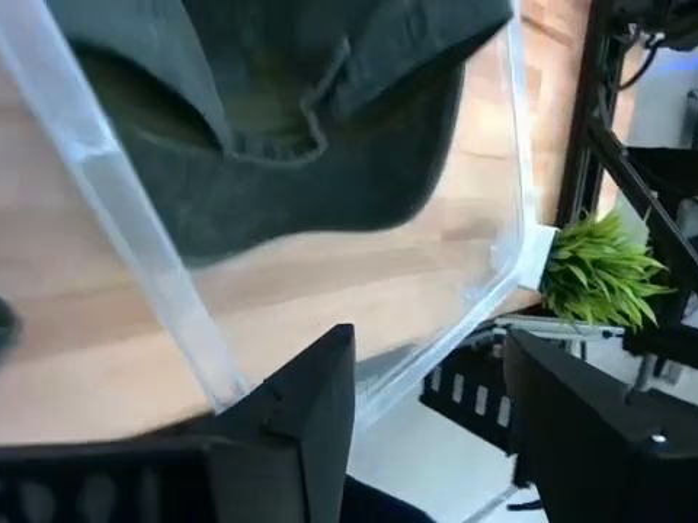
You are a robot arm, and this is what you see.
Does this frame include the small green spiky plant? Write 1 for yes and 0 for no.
1
